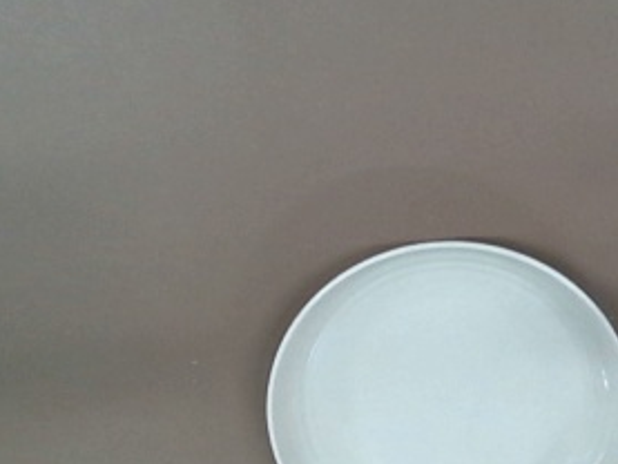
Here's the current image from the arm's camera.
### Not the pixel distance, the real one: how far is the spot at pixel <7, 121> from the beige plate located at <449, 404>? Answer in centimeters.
28 centimeters

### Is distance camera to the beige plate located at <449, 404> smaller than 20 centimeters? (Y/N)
N

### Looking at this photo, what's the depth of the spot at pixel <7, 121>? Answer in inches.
19 inches

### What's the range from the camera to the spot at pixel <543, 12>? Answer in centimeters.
42 centimeters

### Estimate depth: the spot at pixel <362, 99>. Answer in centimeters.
44 centimeters

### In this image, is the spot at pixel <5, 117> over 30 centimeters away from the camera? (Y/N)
Y

